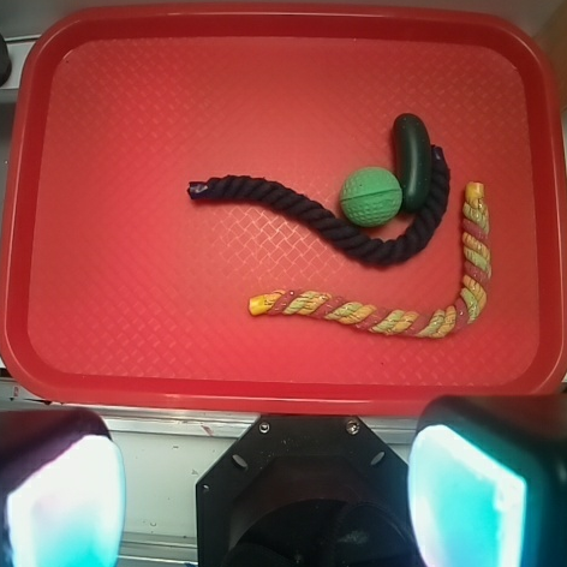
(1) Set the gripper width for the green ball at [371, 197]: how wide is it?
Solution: Approx. 41 mm
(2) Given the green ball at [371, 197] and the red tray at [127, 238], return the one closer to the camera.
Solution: The green ball
